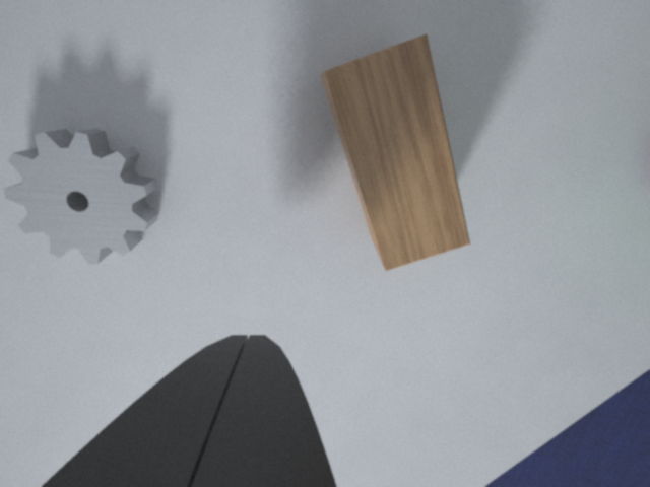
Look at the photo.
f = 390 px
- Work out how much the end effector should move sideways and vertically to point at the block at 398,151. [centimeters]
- 4.7cm to the right, then 6.7cm up
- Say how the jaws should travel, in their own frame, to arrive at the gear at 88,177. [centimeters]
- 4.9cm to the left, then 5.6cm up, then 1.1cm forward
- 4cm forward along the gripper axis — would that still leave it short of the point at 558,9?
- no
